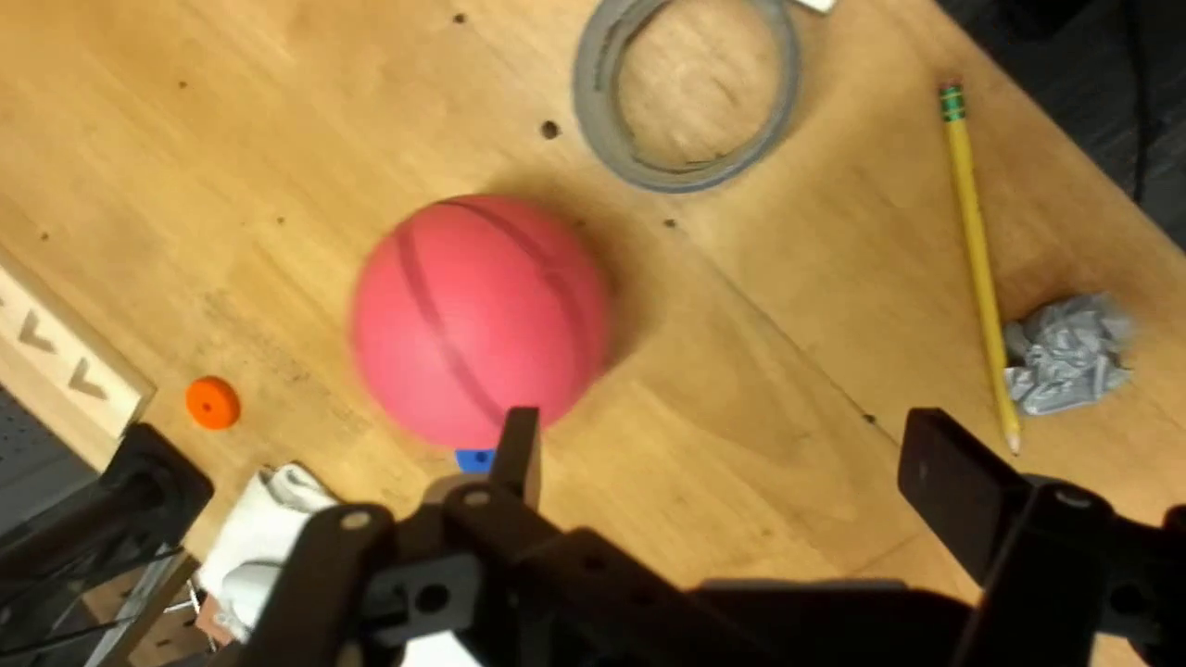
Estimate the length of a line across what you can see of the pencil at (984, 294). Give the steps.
Real span ≈ 17.8 cm
Edge pixels: (948, 87), (1012, 452)
Apparent span = √((1012 - 948)² + (452 - 87)²) = 371 px
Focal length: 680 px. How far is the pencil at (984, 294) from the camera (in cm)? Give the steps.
Distance from the camera = focal length × real span / apparent span = 680 × 17.8 / 371 = 32.6 cm
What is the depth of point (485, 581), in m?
0.109
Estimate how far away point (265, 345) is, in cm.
45.4
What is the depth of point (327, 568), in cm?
9.6
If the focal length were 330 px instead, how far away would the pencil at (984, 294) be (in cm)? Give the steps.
Distance from the camera = focal length × real span / apparent span = 330 × 17.8 / 371 = 15.8 cm
